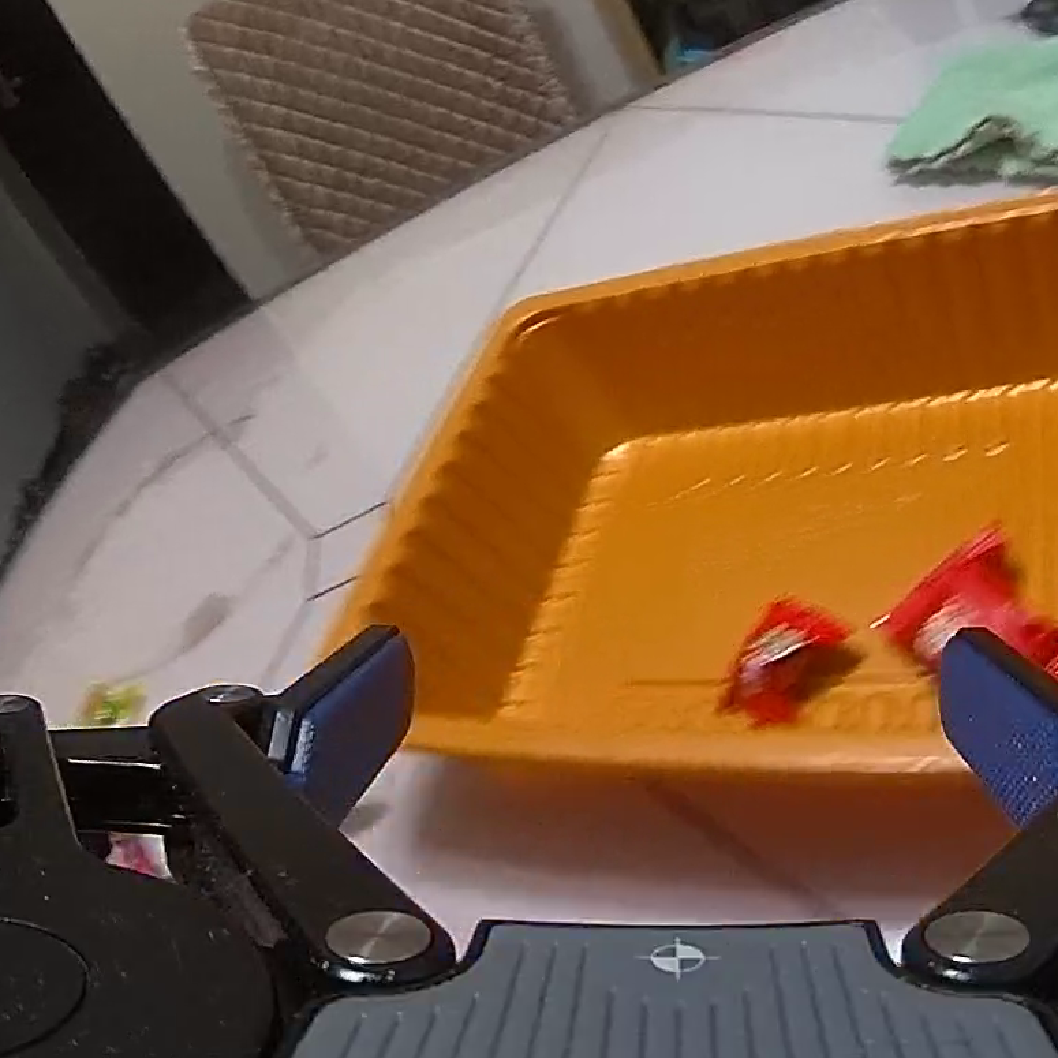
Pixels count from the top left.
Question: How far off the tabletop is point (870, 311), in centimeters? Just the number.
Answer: 4

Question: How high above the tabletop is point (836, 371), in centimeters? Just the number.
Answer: 2

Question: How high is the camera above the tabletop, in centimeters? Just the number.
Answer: 26

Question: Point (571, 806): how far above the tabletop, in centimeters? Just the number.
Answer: 0

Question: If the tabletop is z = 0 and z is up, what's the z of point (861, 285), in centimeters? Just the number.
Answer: 5

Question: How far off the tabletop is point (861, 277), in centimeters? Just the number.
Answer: 5

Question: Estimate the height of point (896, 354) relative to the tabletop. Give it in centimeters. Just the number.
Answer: 2

